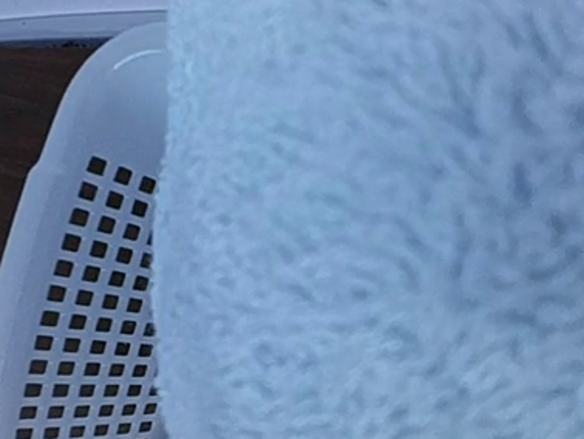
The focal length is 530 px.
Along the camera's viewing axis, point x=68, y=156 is 18 cm out.
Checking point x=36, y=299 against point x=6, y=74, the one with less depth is point x=36, y=299.
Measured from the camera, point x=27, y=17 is 36 cm away.
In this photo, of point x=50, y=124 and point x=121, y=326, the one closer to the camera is point x=121, y=326.
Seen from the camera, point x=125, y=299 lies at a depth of 21 cm.
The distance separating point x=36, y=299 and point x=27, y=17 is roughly 28 cm.
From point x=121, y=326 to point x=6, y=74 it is 25 cm.
